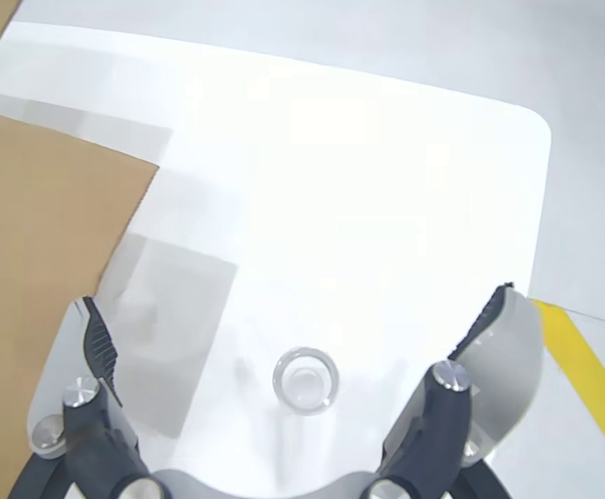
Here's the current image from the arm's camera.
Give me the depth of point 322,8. 121.2 centimetres
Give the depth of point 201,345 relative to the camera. 28.4 centimetres
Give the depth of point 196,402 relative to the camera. 27.0 centimetres
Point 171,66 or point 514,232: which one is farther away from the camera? Point 171,66
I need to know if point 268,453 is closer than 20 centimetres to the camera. No
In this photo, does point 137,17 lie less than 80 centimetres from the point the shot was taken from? No
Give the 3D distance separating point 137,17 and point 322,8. 68.8 centimetres
